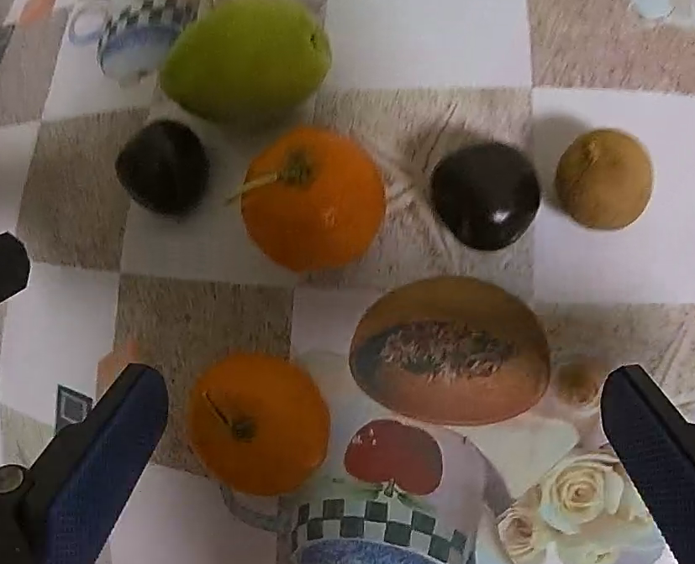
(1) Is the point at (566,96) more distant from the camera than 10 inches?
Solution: No
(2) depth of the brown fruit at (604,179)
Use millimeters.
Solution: 105 millimeters
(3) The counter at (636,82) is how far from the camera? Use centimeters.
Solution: 12.2 centimeters
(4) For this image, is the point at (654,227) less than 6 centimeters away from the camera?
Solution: No
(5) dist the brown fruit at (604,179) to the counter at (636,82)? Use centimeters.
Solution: 4.4 centimeters
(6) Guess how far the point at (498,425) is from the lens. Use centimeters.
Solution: 12.5 centimeters
